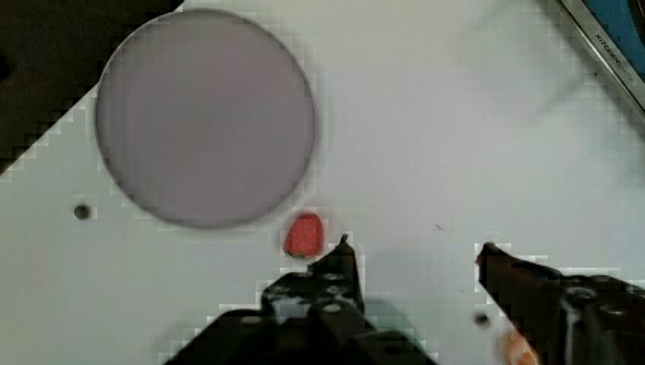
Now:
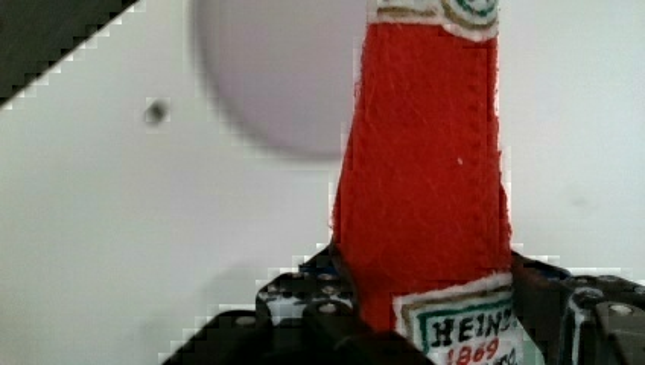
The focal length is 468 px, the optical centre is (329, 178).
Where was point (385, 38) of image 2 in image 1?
out of view
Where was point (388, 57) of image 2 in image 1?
out of view
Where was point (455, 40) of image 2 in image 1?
out of view
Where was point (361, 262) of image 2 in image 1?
moved
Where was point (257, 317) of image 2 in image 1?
on the gripper
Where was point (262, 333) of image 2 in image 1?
on the gripper
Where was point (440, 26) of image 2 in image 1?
out of view
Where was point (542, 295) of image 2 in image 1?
on the gripper
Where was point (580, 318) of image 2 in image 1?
on the gripper
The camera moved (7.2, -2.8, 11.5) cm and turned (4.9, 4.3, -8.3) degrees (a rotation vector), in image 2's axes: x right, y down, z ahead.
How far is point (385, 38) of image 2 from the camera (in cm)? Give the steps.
In image 1: out of view, so can't triangulate
Estimated depth ~ 13.4 cm
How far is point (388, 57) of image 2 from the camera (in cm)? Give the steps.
In image 1: out of view, so can't triangulate
Estimated depth ~ 13.3 cm
